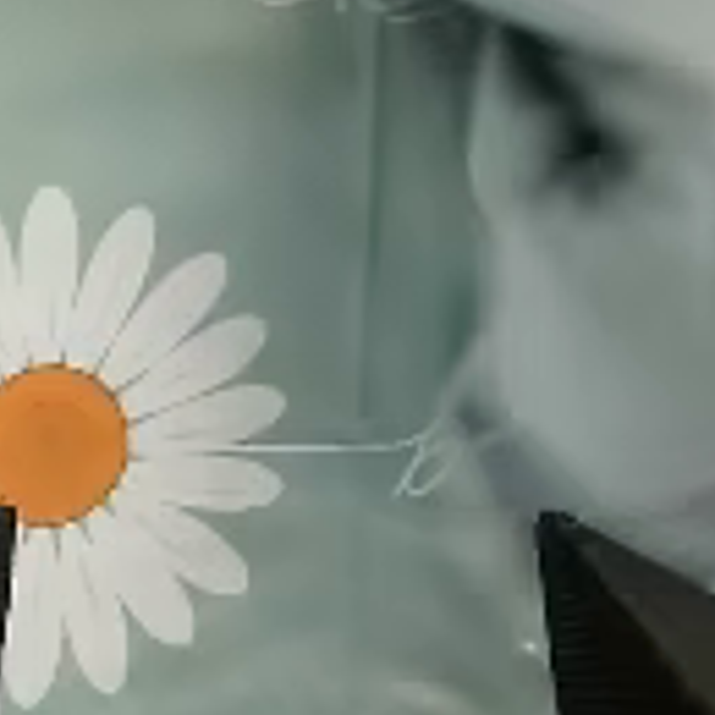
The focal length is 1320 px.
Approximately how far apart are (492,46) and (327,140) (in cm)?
5.5

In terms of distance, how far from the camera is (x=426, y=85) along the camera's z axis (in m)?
0.344

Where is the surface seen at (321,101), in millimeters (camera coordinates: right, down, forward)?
(-9, -64, 330)

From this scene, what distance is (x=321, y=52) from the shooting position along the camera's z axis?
0.329 metres

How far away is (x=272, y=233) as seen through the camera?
32.7 cm

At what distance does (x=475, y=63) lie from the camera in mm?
350

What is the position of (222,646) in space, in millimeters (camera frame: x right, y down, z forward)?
(-34, 72, 330)

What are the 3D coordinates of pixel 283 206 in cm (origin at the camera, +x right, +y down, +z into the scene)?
(-1.8, -3.8, 32.8)

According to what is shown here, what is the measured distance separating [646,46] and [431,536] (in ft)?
0.492

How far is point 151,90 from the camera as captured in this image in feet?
1.015

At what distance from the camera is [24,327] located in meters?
0.299

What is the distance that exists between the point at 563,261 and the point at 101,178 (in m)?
0.133

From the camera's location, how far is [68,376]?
0.305 meters

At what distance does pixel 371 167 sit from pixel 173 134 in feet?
0.177

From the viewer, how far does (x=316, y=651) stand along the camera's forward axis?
0.342 m

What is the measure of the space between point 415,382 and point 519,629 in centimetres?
7.8

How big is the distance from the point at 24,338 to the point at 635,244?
0.578 feet

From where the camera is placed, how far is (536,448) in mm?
369
